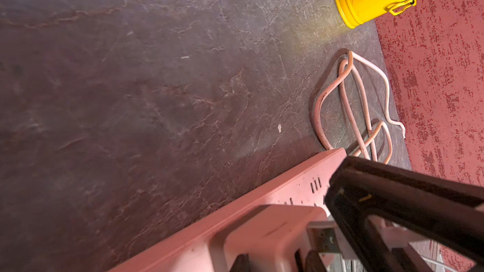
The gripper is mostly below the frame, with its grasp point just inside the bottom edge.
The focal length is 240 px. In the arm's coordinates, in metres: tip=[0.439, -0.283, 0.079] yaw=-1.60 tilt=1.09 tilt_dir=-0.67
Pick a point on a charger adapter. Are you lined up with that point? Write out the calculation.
Charger adapter: pixel (263, 238)
Going straight down, the gripper lands at: (277, 263)
Gap right in the image ≈ -0.004 m
Gap up in the image ≈ 0.009 m
Image right, in the arm's axes = (cos(yaw), sin(yaw)) = (cos(-1.60), sin(-1.60)) = (-0.029, -1.000)
Image up, in the arm's axes = (-sin(yaw), cos(yaw)) = (1.000, -0.029)
Move = gap right × image right + gap up × image up = -0.004 × (-0.029, -1.000) + 0.009 × (1.000, -0.029) = (0.009, 0.004) m
New position = tip + move = (0.439, -0.283) + (0.009, 0.004) = (0.448, -0.279) m
Distance to move = √(0.009² + 0.004²) = 0.010 m
Lined up (within 0.02 m)? 0.010 < 0.02, so yes
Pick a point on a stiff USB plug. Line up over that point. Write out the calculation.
Stiff USB plug: pixel (322, 239)
Going straight down, the gripper lands at: (277, 263)
Gap right in the image ≈ 0.013 m
Gap up in the image ≈ 0.008 m
Image right, in the arm's axes = (cos(yaw), sin(yaw)) = (cos(-1.60), sin(-1.60)) = (-0.029, -1.000)
Image up, in the arm's axes = (-sin(yaw), cos(yaw)) = (1.000, -0.029)
Move = gap right × image right + gap up × image up = 0.013 × (-0.029, -1.000) + 0.008 × (1.000, -0.029) = (0.008, -0.013) m
New position = tip + move = (0.439, -0.283) + (0.008, -0.013) = (0.447, -0.296) m
Distance to move = √(0.008² + (-0.013)²) = 0.015 m
Lined up already (within 0.02 m)? 0.015 < 0.02, so yes
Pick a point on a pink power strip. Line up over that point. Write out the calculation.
Pink power strip: pixel (161, 267)
Going straight down, the gripper lands at: (277, 263)
Gap right in the image ≈ -0.029 m
Gap up in the image ≈ -0.002 m
Image right, in the arm's axes = (cos(yaw), sin(yaw)) = (cos(-1.60), sin(-1.60)) = (-0.029, -1.000)
Image up, in the arm's axes = (-sin(yaw), cos(yaw)) = (1.000, -0.029)
Move = gap right × image right + gap up × image up = -0.029 × (-0.029, -1.000) + (-0.002) × (1.000, -0.029) = (-0.001, 0.029) m
New position = tip + move = (0.439, -0.283) + (-0.001, 0.029) = (0.438, -0.254) m
Distance to move = √((-0.001)² + 0.029²) = 0.029 m
Lined up already (within 0.02 m)? 0.029 ≥ 0.02, so no
